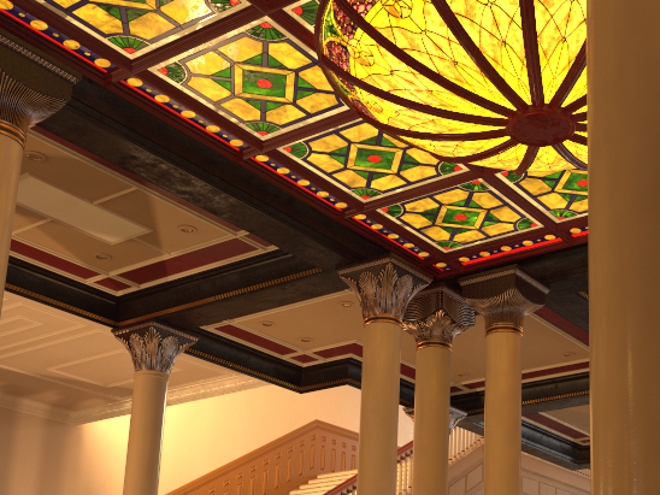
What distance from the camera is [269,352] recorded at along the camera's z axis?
13.5m

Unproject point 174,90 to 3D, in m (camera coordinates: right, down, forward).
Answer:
(-1.10, -1.08, 8.11)

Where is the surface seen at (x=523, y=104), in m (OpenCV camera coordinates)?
(1.21, -0.91, 6.83)

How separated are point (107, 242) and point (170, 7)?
3898 millimetres

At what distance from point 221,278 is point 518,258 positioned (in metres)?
3.07

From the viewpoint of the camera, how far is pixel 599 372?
2698mm

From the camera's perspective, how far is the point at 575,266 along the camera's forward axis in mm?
10004

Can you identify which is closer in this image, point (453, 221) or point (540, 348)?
point (453, 221)

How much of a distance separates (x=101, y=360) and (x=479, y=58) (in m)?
9.31

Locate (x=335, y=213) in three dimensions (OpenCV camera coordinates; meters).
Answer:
(0.05, -0.29, 9.71)

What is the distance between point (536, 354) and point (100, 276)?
5.28 meters

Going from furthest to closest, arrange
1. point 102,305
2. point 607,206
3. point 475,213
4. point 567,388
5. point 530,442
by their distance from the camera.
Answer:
point 530,442
point 567,388
point 102,305
point 475,213
point 607,206

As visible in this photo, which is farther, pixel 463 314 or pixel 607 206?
pixel 463 314

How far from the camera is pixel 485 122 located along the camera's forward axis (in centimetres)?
705

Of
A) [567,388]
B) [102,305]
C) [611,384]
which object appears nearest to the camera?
[611,384]

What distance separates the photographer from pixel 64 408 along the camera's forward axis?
666 inches

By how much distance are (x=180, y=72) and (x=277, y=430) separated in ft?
43.9

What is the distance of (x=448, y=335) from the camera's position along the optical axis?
10448 mm

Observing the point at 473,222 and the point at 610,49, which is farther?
the point at 473,222

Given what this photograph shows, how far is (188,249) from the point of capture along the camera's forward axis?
10.7 meters

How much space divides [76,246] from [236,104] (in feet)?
10.9

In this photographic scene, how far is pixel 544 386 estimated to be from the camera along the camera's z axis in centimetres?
1406

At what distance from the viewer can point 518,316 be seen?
9948 millimetres
